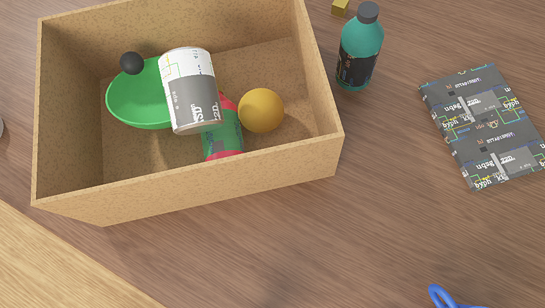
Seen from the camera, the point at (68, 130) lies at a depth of 55.6cm.
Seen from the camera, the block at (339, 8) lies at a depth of 69.3cm.
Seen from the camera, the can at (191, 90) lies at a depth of 48.0cm.
